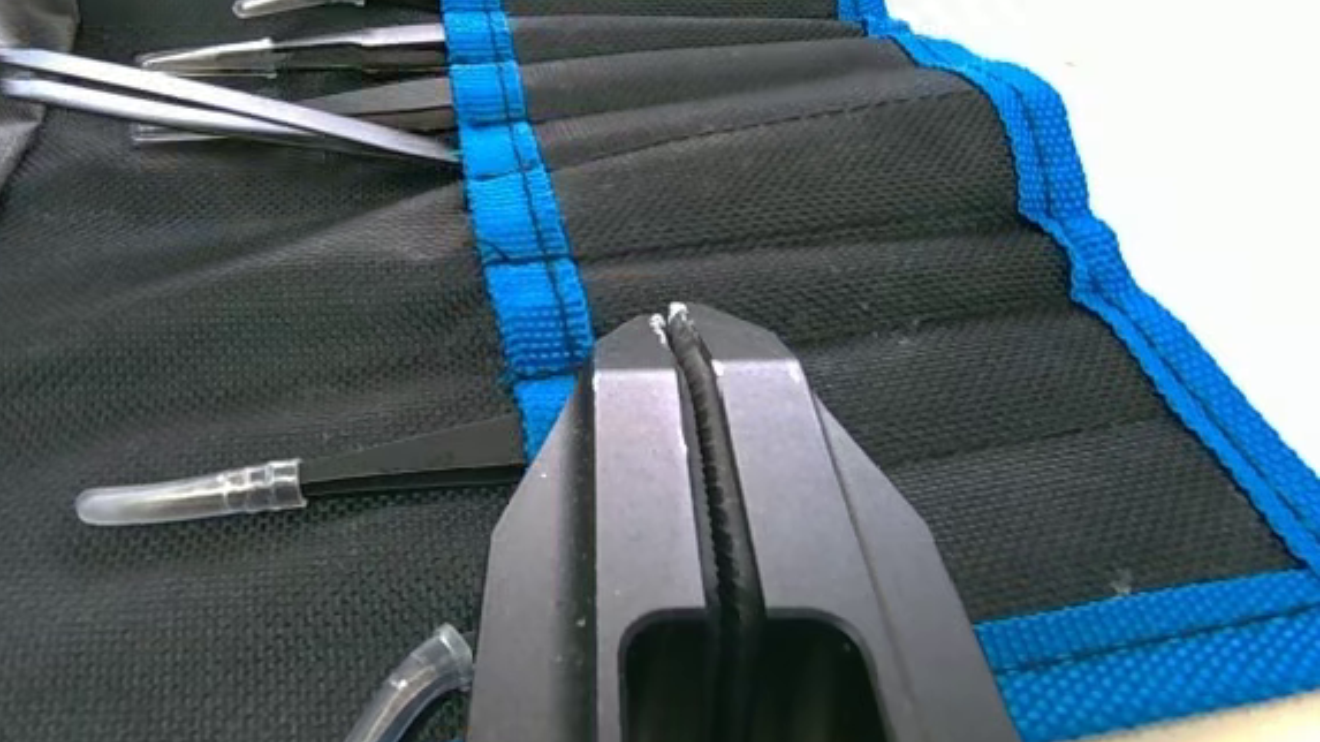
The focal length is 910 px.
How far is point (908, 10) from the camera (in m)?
0.189
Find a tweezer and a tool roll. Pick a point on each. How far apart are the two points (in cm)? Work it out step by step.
Tweezer: pixel (478, 455), depth ~ 11.1 cm
Tool roll: pixel (703, 120), depth ~ 14.9 cm
Difference in the image plane ~ 5.8 cm
Depth difference = 14.9 - 11.1 = 3.8 cm
Total distance = sqrt(difference in the image plane**2 + depth difference**2) = sqrt(5.8**2 + 3.8**2) = 6.9 cm
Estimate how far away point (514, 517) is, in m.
0.068
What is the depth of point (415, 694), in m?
0.092
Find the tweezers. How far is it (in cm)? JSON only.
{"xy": [109, 93], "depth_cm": 14.7}
